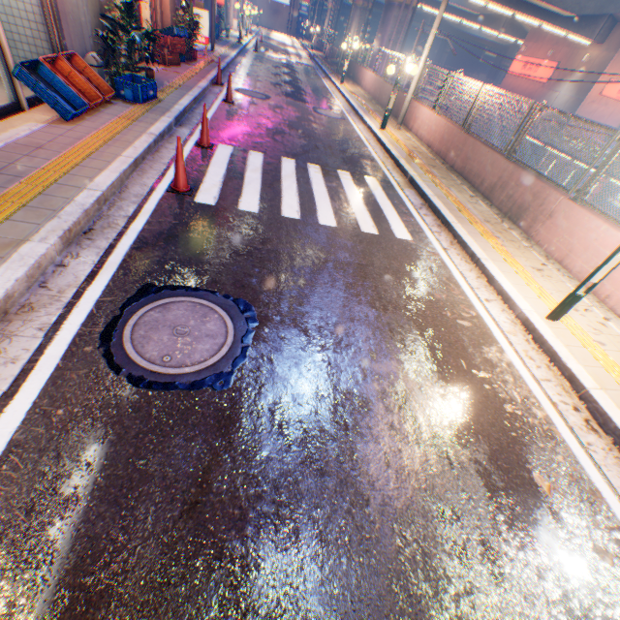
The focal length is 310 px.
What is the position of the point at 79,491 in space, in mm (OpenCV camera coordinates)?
(-1532, 1210, 2064)

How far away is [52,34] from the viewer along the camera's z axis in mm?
6332

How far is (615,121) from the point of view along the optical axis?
2653 centimetres

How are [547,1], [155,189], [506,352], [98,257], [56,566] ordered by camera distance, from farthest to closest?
[547,1] → [155,189] → [506,352] → [98,257] → [56,566]

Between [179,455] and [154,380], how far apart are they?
0.74 metres

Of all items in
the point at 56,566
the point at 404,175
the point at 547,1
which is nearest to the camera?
the point at 56,566

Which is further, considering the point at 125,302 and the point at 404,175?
the point at 404,175

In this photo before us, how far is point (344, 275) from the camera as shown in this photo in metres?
4.64

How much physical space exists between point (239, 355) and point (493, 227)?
6727mm

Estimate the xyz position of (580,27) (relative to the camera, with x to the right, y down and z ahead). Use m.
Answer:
(20.47, -21.35, 23.44)

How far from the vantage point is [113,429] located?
2.39 m

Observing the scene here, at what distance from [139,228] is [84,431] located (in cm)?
294

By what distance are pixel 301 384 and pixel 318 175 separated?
594 cm

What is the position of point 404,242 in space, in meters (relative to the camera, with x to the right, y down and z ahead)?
(1.81, -1.29, 5.93)

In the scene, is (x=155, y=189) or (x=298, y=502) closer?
(x=298, y=502)

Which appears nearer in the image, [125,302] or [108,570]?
[108,570]

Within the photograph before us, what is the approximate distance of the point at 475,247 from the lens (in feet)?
19.7

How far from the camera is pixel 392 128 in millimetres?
13156

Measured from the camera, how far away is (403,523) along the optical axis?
2379 millimetres

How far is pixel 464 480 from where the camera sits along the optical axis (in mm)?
2748

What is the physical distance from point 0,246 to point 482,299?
6.30 meters

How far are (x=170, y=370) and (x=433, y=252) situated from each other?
503 cm

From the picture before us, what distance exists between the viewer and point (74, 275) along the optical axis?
340 centimetres
